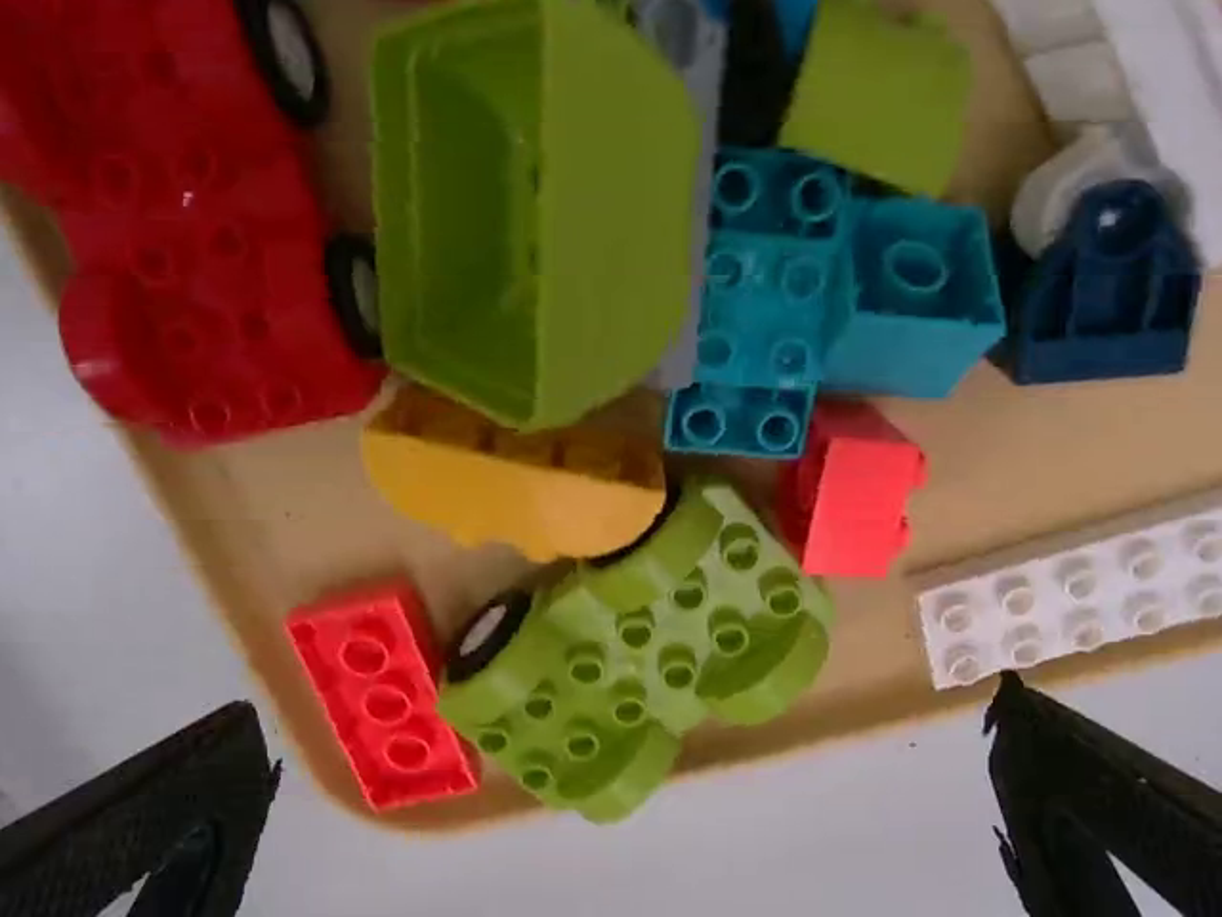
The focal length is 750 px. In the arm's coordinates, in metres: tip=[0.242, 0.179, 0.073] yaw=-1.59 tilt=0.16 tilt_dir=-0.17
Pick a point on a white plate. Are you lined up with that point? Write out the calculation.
White plate: at (1077, 583)
Spot straight below the gripper: (622, 529)
Error right in the image ≈ 0.121 m
Error up in the image ≈ -0.027 m
Image right, in the arm's axes = (cos(yaw), sin(yaw)) = (cos(-1.59), sin(-1.59)) = (-0.019, -1.000)
Image up, in the arm's axes = (-sin(yaw), cos(yaw)) = (1.000, -0.019)
Move = error right * image right + error up * image up = 0.121 * (-0.019, -1.000) + (-0.027) * (1.000, -0.019) = (-0.029, -0.120) m
Target = tip + move = (0.242, 0.179) + (-0.029, -0.120) = (0.213, 0.059) m
Length of the move = sqrt((-0.029)^2 + (-0.120)^2) = 0.123 m
Lined up (within 0.02 m)? 0.123 >= 0.02, so no
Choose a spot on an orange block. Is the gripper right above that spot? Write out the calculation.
Orange block: at (506, 490)
Spot straight below the gripper: (622, 529)
Error right in the image ≈ -0.024 m
Error up in the image ≈ 0.010 m
Image right, in the arm's axes = (cos(yaw), sin(yaw)) = (cos(-1.59), sin(-1.59)) = (-0.019, -1.000)
Image up, in the arm's axes = (-sin(yaw), cos(yaw)) = (1.000, -0.019)
Move = error right * image right + error up * image up = -0.024 * (-0.019, -1.000) + 0.010 * (1.000, -0.019) = (0.010, 0.024) m
Target = tip + move = (0.242, 0.179) + (0.010, 0.024) = (0.252, 0.203) m
Length of the move = sqrt(0.010^2 + 0.024^2) = 0.026 m
Lined up (within 0.02 m)? 0.026 >= 0.02, so no
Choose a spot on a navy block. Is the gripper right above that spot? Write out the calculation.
Navy block: at (1108, 289)
Spot straight below the gripper: (622, 529)
Error right in the image ≈ 0.094 m
Error up in the image ≈ 0.051 m
Image right, in the arm's axes = (cos(yaw), sin(yaw)) = (cos(-1.59), sin(-1.59)) = (-0.019, -1.000)
Image up, in the arm's axes = (-sin(yaw), cos(yaw)) = (1.000, -0.019)
Move = error right * image right + error up * image up = 0.094 * (-0.019, -1.000) + 0.051 * (1.000, -0.019) = (0.049, -0.095) m
Target = tip + move = (0.242, 0.179) + (0.049, -0.095) = (0.291, 0.084) m
Length of the move = sqrt(0.049^2 + (-0.095)^2) = 0.107 m
Lined up (within 0.02 m)? 0.107 >= 0.02, so no
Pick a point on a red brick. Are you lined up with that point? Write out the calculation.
Red brick: at (382, 696)
Spot straight below the gripper: (622, 529)
Error right in the image ≈ -0.066 m
Error up in the image ≈ -0.058 m
Image right, in the arm's axes = (cos(yaw), sin(yaw)) = (cos(-1.59), sin(-1.59)) = (-0.019, -1.000)
Image up, in the arm's axes = (-sin(yaw), cos(yaw)) = (1.000, -0.019)
Move = error right * image right + error up * image up = -0.066 * (-0.019, -1.000) + (-0.058) * (1.000, -0.019) = (-0.057, 0.067) m
Target = tip + move = (0.242, 0.179) + (-0.057, 0.067) = (0.185, 0.246) m
Length of the move = sqrt((-0.057)^2 + 0.067^2) = 0.088 m
Lined up (within 0.02 m)? 0.088 >= 0.02, so no
